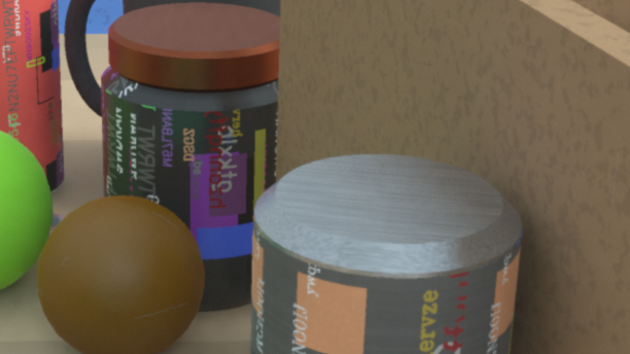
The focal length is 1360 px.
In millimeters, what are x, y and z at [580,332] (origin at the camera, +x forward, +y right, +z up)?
(258, 50, -29)

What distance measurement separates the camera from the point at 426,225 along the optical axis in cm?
25.6

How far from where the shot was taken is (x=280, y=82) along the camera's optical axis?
0.449 meters

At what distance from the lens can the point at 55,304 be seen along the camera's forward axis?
0.445 m

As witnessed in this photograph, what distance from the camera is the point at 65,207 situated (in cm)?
58.9

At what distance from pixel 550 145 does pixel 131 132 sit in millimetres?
242

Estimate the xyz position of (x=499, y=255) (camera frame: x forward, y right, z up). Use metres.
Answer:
(0.255, 0.035, -0.015)

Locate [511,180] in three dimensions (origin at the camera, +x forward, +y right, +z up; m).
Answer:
(0.282, 0.041, -0.001)

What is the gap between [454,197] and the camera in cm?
26.9

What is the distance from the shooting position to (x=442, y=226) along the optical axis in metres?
0.256

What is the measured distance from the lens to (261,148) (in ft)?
1.584

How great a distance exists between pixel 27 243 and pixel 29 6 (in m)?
0.112

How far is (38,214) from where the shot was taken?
49.3 cm

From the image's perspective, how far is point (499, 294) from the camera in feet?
0.849
